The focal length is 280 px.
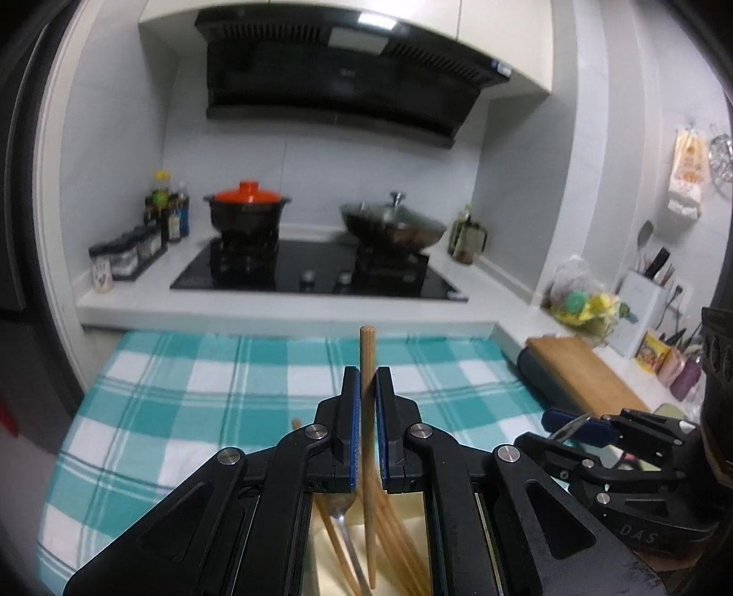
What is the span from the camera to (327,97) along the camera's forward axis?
2.319 feet

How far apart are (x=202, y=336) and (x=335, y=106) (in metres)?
0.78

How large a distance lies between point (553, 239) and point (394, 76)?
69.0 cm

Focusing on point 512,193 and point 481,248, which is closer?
point 512,193

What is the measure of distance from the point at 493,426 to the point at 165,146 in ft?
4.18

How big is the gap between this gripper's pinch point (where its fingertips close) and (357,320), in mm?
434

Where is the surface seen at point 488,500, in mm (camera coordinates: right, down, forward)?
(37, 58, 63)

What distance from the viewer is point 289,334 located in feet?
1.78

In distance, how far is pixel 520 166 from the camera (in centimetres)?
80.0

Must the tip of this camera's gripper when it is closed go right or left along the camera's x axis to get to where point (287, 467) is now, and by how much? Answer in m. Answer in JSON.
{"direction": "left", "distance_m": 0.021}

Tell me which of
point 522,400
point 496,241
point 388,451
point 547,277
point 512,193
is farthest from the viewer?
point 496,241

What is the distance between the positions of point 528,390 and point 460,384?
168mm

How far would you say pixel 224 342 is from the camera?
0.50m

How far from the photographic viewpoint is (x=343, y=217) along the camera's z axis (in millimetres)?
768

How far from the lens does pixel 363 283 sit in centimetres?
72.0

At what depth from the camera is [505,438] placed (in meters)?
0.39

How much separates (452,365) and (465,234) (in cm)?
66.5

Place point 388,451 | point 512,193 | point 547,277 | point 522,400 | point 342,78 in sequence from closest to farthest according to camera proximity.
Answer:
point 388,451 → point 522,400 → point 342,78 → point 547,277 → point 512,193

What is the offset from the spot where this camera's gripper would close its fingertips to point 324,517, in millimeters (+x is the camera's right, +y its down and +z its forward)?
(-30, 129, 40)

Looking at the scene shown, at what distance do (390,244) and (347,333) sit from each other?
0.948 feet

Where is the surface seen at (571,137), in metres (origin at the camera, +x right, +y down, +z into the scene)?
(0.613, -0.491, 0.555)

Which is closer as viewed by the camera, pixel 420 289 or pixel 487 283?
pixel 420 289

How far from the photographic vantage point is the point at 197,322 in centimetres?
48.6

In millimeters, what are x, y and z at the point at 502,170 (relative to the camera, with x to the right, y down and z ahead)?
(524, -504, 893)

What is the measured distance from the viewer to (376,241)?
73.3cm

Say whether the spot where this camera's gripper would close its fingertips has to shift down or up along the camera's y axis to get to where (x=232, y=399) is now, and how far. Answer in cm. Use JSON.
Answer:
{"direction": "down", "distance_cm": 11.3}

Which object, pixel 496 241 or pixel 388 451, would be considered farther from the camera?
pixel 496 241
